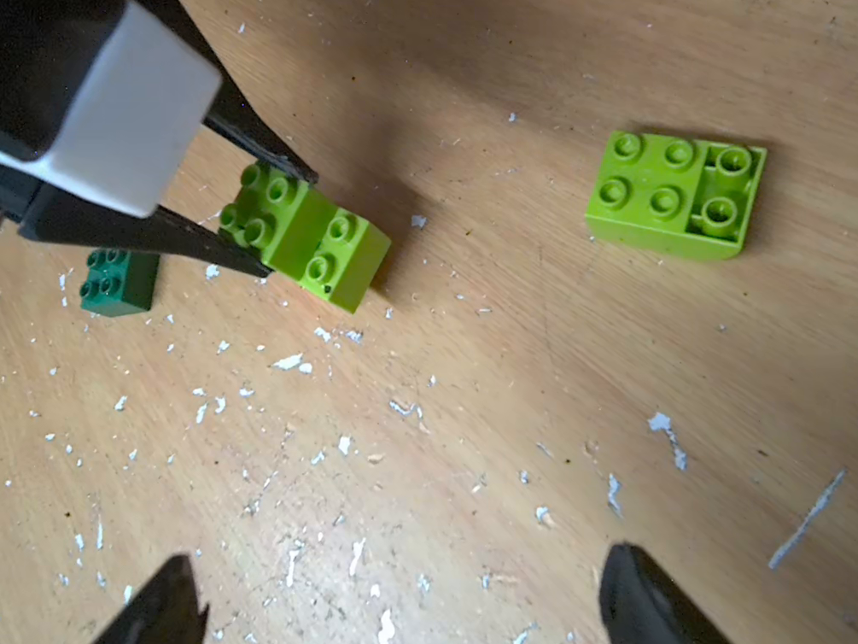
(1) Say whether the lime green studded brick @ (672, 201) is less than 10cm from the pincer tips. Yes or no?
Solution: No.
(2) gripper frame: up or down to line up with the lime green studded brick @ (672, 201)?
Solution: Up.
